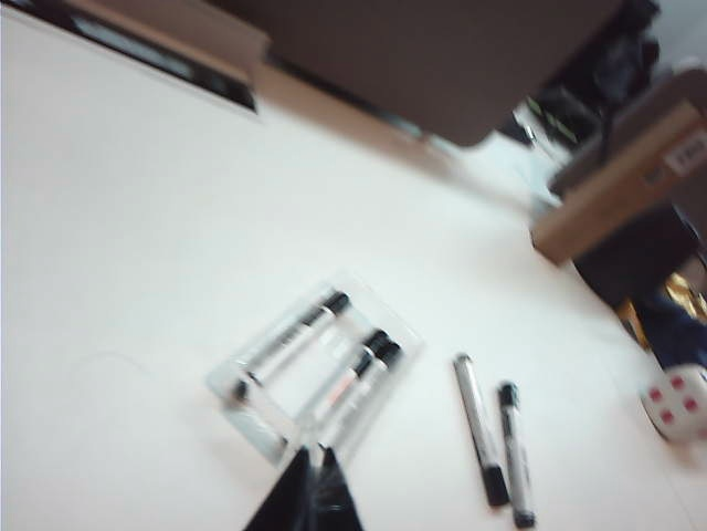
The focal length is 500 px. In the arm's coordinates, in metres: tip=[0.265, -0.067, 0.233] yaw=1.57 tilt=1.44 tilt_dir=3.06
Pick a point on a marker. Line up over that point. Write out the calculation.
Marker: pixel (497, 495)
Spot straight below the gripper: below the picture
Offset right in the picture ≈ 0.260 m
Offset up in the picture ≈ 0.159 m
Picture right, in the arm's axes = (cos(yaw), sin(yaw)) = (cos(1.57), sin(1.57)) = (0.001, 1.000)
Picture up, in the arm's axes = (-sin(yaw), cos(yaw)) = (-1.000, 0.001)
Move = offset right × picture right + offset up × picture up = 0.260 × (0.001, 1.000) + 0.159 × (-1.000, 0.001) = (-0.159, 0.260) m
Target = tip + move = (0.265, -0.067) + (-0.159, 0.260) = (0.106, 0.193) m
Distance to move = √((-0.159)² + 0.260²) = 0.305 m
Lined up to begin with (within 0.02 m)? 0.305 ≥ 0.02, so no
